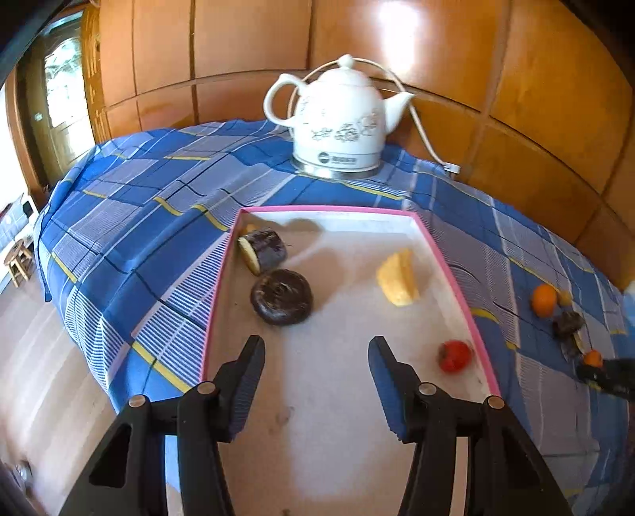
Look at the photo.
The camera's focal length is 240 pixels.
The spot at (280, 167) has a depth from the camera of 364mm.
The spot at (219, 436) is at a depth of 60mm.
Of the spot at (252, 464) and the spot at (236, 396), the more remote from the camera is the spot at (252, 464).
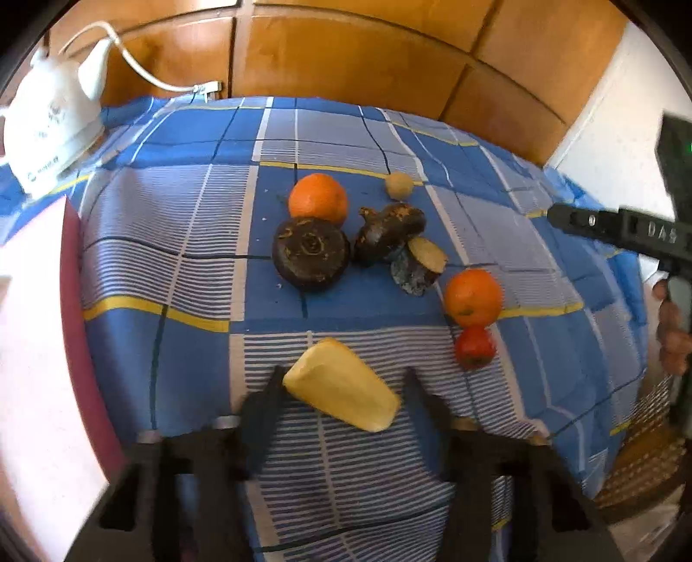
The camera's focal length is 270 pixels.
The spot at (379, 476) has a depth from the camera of 107mm.
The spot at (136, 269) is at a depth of 115mm.
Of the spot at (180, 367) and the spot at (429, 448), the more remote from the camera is the spot at (180, 367).
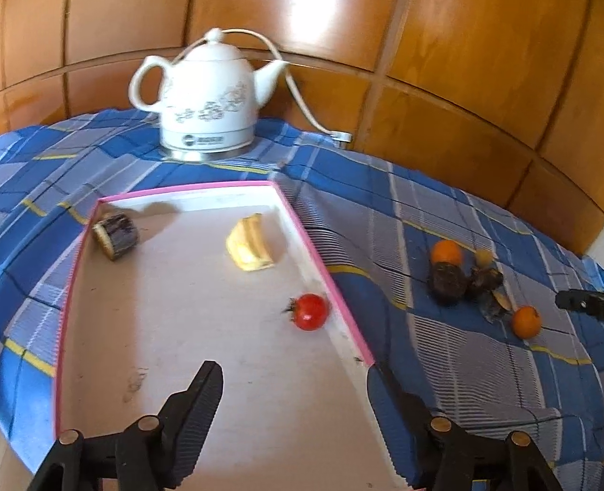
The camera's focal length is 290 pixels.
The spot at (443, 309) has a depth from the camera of 259mm.
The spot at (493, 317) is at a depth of 260mm.
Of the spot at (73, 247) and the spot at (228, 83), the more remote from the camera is the spot at (228, 83).
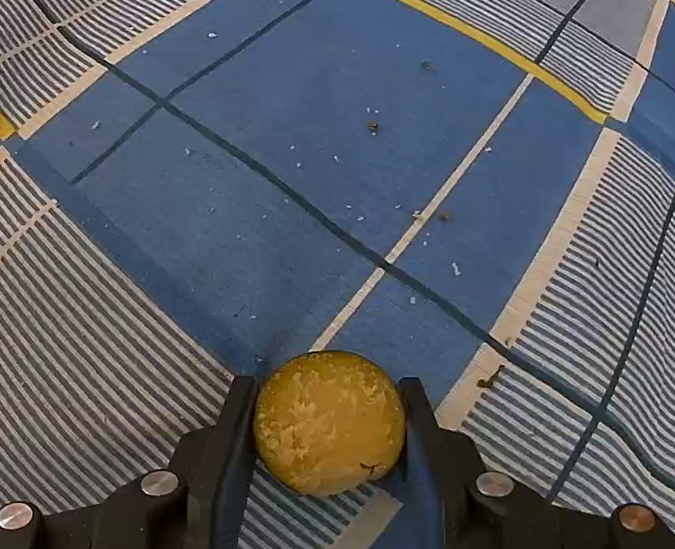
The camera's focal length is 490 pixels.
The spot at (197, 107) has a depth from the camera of 158mm.
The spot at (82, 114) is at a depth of 154mm.
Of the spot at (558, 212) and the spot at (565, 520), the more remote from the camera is the spot at (558, 212).
